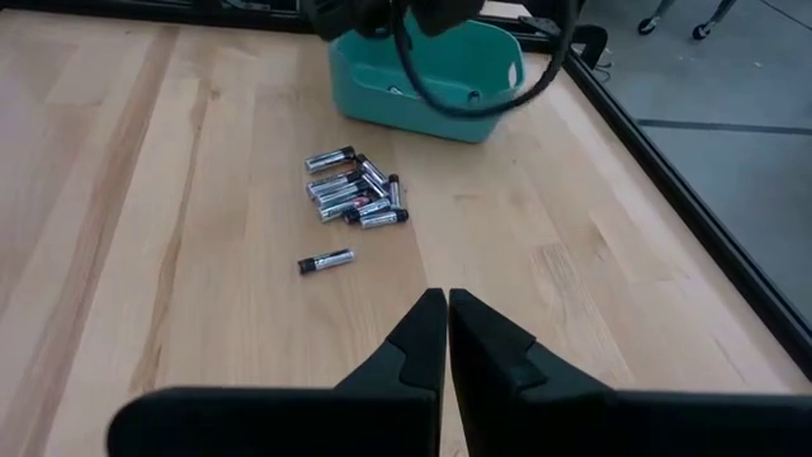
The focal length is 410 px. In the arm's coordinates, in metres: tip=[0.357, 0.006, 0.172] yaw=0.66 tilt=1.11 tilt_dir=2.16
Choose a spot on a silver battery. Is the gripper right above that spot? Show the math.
Silver battery: pixel (322, 185)
Spot straight below the gripper: below the image
Offset right in the image ≈ -0.067 m
Offset up in the image ≈ 0.217 m
Image right, in the arm's axes = (cos(yaw), sin(yaw)) = (cos(0.66), sin(0.66)) = (0.790, 0.613)
Image up, in the arm's axes = (-sin(yaw), cos(yaw)) = (-0.613, 0.790)
Move = offset right · image right + offset up · image up = -0.067 · (0.790, 0.613) + 0.217 · (-0.613, 0.790) = (-0.186, 0.130) m
New position = tip + move = (0.357, 0.006) + (-0.186, 0.130) = (0.171, 0.136) m
Distance to move = √((-0.186)² + 0.130²) = 0.227 m
Lined up (within 0.02 m)? 0.227 ≥ 0.02, so no
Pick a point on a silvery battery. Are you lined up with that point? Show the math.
Silvery battery: pixel (350, 191)
Spot straight below the gripper: below the image
Offset right in the image ≈ -0.043 m
Offset up in the image ≈ 0.216 m
Image right, in the arm's axes = (cos(yaw), sin(yaw)) = (cos(0.66), sin(0.66)) = (0.790, 0.613)
Image up, in the arm's axes = (-sin(yaw), cos(yaw)) = (-0.613, 0.790)
Move = offset right · image right + offset up · image up = -0.043 · (0.790, 0.613) + 0.216 · (-0.613, 0.790) = (-0.166, 0.144) m
New position = tip + move = (0.357, 0.006) + (-0.166, 0.144) = (0.191, 0.150) m
Distance to move = √((-0.166)² + 0.144²) = 0.220 m
Lined up (within 0.02 m)? 0.220 ≥ 0.02, so no
